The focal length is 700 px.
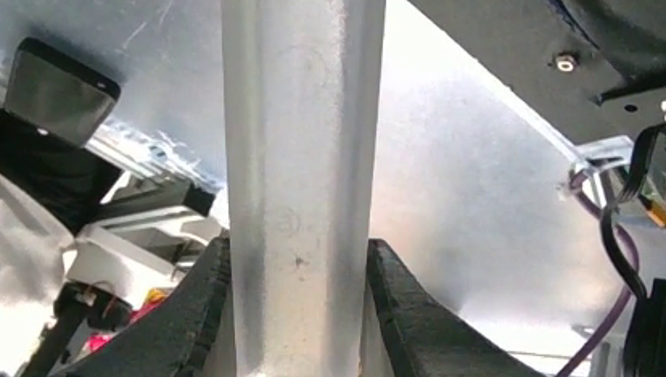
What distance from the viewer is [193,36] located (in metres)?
0.42

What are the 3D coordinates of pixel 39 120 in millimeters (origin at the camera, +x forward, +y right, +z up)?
(609, -264, 62)

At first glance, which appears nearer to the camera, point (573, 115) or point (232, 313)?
point (232, 313)

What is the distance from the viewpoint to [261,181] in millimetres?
109

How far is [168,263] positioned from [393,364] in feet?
2.83

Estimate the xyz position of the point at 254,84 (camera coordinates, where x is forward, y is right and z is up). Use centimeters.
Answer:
(10.1, -1.1, 1.5)

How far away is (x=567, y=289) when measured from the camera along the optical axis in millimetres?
611

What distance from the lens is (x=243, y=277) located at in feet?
0.39

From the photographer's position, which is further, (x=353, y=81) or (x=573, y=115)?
(x=573, y=115)

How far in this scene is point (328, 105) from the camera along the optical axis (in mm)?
101

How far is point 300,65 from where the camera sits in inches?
3.86

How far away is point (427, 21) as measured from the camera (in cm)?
34.0

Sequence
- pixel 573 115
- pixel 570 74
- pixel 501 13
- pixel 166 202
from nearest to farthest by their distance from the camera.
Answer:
pixel 501 13
pixel 570 74
pixel 573 115
pixel 166 202

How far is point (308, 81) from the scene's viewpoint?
0.10 m

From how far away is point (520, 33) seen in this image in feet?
1.06

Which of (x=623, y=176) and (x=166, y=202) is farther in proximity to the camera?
(x=166, y=202)

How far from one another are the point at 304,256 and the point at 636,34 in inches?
9.71

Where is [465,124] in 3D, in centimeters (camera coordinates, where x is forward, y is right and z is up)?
(42.0, 7.9, 3.9)

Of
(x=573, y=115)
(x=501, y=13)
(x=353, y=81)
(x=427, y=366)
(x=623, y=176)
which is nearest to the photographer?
(x=427, y=366)

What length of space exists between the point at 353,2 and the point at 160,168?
59.9cm

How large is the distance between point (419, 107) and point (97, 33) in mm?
222

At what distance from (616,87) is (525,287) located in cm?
33.0

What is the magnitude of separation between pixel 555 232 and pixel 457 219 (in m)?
0.07
